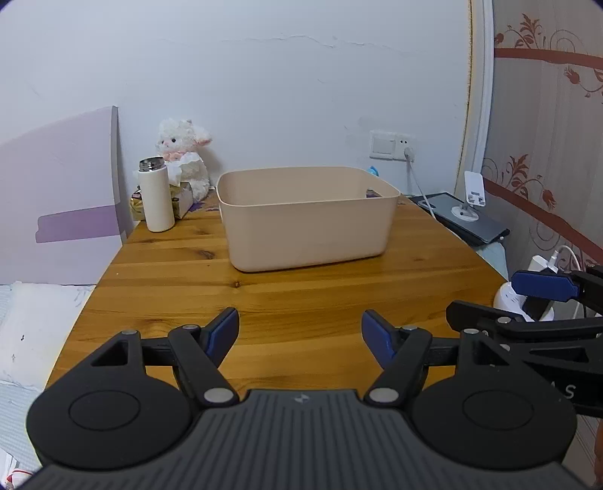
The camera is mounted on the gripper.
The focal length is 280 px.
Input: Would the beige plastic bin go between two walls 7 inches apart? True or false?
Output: False.
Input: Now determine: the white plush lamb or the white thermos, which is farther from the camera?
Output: The white plush lamb.
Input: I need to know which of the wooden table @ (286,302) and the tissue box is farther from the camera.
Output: The tissue box.
